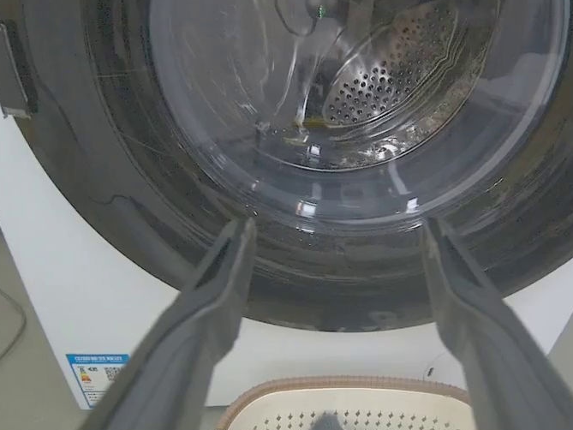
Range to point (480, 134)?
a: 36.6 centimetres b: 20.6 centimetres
a
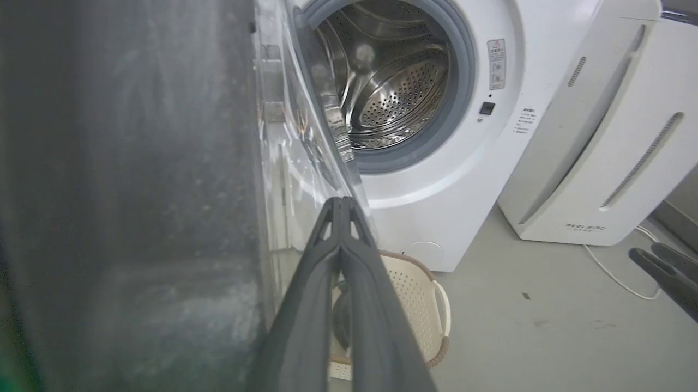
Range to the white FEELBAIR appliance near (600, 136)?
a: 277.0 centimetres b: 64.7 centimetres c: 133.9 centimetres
b
